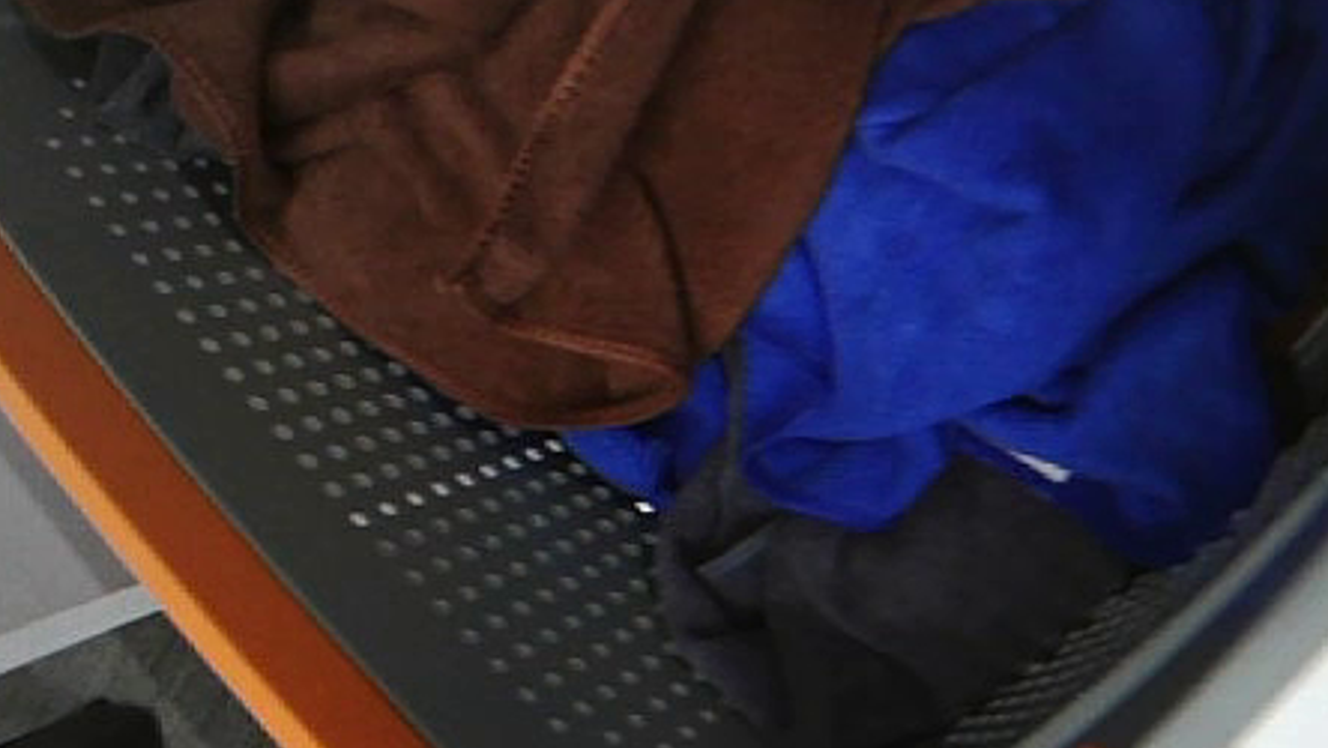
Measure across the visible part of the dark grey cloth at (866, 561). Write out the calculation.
Actual size ≈ 8.9 cm
Edge pixels: (734, 695), (970, 458)
Size in pixels = √((970 - 734)² + (695 - 458)²) = 334 px
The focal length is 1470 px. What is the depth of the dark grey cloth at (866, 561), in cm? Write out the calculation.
Distance = focal length · actual size / size in pixels = 1470 · 8.9 / 334 = 39.2 cm
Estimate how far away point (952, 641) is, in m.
0.377
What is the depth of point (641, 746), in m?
0.369
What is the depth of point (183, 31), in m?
0.387
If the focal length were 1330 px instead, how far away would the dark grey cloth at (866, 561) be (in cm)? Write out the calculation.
Distance = focal length · actual size / size in pixels = 1330 · 8.9 / 334 = 35.4 cm
